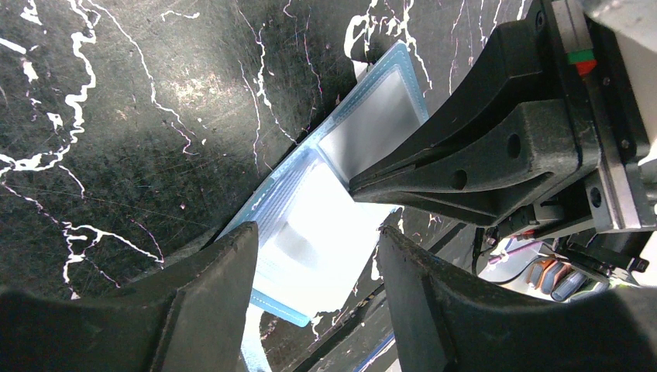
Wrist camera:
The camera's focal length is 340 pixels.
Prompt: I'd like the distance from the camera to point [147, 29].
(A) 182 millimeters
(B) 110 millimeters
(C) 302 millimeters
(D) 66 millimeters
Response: (B) 110 millimeters

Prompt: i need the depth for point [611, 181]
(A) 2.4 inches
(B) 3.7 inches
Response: (B) 3.7 inches

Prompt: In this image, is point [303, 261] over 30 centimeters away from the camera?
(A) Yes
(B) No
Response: (B) No

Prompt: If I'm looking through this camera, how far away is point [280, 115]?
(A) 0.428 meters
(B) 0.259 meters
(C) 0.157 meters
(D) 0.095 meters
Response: (C) 0.157 meters

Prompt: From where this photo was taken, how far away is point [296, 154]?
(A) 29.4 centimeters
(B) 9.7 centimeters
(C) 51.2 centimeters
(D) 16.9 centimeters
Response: (D) 16.9 centimeters

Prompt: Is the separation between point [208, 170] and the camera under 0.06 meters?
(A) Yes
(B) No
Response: (B) No

